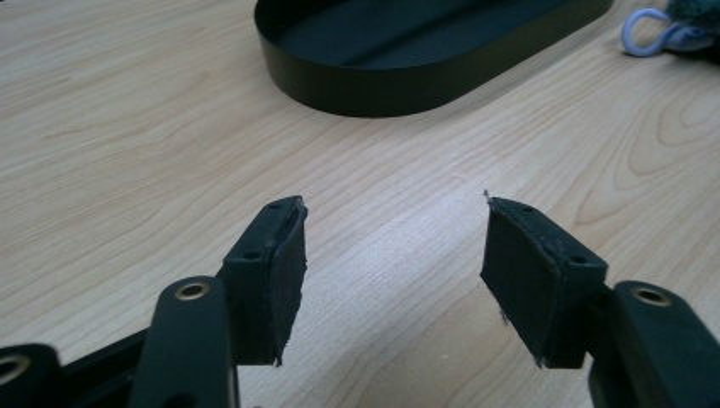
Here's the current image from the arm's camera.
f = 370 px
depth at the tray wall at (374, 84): 19.2 cm
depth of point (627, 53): 23.8 cm
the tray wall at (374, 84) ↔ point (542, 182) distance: 9.6 cm
